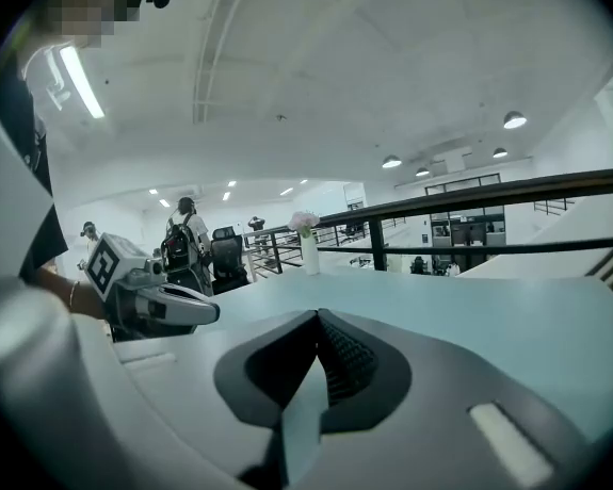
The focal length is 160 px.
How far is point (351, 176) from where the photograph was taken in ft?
15.100

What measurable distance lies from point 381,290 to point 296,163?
13.020ft

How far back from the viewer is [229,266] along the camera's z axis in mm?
2172

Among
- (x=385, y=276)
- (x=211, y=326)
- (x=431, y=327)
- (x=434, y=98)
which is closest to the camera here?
(x=431, y=327)

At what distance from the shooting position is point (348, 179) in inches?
180.37

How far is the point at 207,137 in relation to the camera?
270.2cm

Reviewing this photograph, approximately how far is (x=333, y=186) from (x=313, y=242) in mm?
5620

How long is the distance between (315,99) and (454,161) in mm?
5039

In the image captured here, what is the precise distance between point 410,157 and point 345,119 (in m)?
3.336

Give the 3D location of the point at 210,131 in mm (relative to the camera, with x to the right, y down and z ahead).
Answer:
(-2085, -2348, 2693)

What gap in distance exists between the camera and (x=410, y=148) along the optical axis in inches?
172.04

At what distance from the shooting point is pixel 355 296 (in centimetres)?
46.0

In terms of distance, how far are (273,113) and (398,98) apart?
2.911 m

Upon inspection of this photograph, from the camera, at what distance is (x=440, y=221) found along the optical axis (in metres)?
5.033

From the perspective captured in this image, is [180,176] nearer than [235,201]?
Yes

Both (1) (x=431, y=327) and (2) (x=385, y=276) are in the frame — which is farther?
(2) (x=385, y=276)

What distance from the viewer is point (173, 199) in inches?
180.65

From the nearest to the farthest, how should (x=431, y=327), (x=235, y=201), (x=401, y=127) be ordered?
(x=431, y=327) < (x=401, y=127) < (x=235, y=201)

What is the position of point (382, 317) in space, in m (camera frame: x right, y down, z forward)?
(0.168, 0.168, 0.328)

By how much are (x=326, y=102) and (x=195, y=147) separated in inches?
117.30

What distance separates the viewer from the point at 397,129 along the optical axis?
3544mm

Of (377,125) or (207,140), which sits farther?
(377,125)

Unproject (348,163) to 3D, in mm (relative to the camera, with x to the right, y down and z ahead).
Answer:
(1240, -2462, 4401)
